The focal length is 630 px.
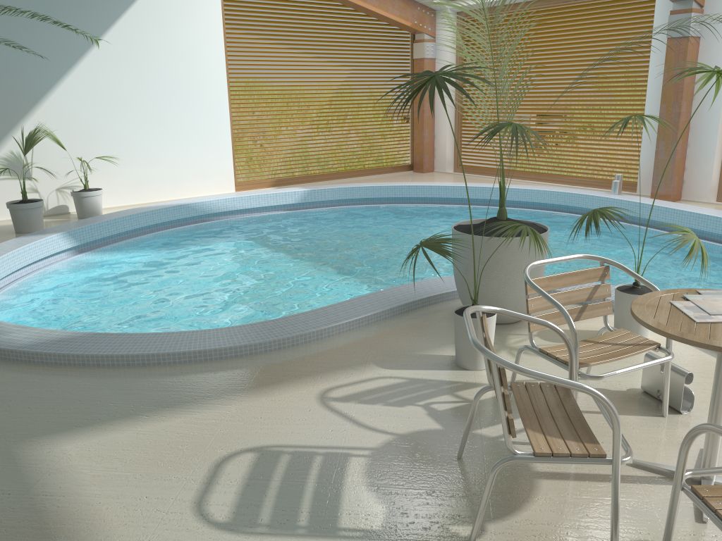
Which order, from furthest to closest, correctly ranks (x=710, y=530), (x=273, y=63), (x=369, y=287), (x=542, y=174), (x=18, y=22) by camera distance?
(x=273, y=63) → (x=542, y=174) → (x=18, y=22) → (x=369, y=287) → (x=710, y=530)

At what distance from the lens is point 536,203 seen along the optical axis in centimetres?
985

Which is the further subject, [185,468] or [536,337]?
[536,337]

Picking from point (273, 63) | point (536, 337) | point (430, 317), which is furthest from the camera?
point (273, 63)

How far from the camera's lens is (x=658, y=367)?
3.18 metres

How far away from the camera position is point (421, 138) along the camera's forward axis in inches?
488

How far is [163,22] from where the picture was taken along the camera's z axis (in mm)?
9151

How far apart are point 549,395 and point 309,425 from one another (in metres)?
1.17

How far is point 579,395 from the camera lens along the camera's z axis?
10.8ft

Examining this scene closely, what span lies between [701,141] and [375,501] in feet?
26.5

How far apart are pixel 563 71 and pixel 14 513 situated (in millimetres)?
10355

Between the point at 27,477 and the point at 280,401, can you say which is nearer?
the point at 27,477

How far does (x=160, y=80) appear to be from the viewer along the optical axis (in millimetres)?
9289

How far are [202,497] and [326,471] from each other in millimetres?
521

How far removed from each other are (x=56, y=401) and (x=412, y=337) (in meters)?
2.13

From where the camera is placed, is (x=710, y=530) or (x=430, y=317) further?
(x=430, y=317)

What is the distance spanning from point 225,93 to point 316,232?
3127 mm

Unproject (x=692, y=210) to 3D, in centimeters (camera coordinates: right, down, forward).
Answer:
(412, -75, 777)

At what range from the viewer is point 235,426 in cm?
305

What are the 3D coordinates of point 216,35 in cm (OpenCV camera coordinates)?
(-224, -364, 967)

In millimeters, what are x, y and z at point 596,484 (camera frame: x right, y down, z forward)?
(957, 874, 2544)

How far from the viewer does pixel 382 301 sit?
459cm

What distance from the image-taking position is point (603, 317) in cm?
326
